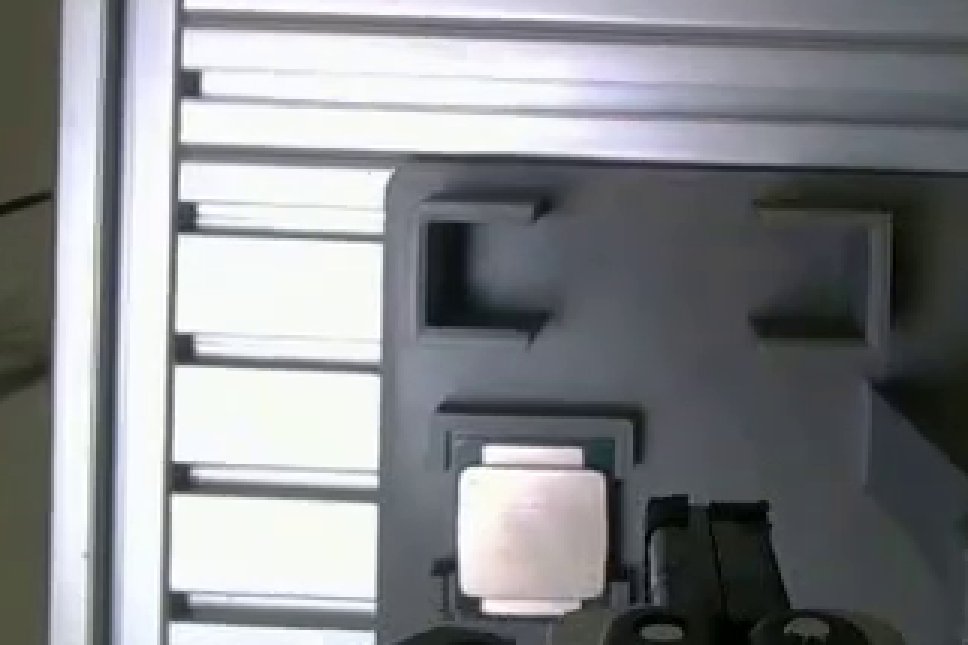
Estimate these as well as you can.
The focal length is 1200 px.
- From this view, does the cpu appear narrower than 0.03m?
(A) Yes
(B) No
- (B) No
- When the grey fixture plate at (643, 251) is moved to the cpu, is the motion up or down in the image?
(A) down
(B) up
- (A) down
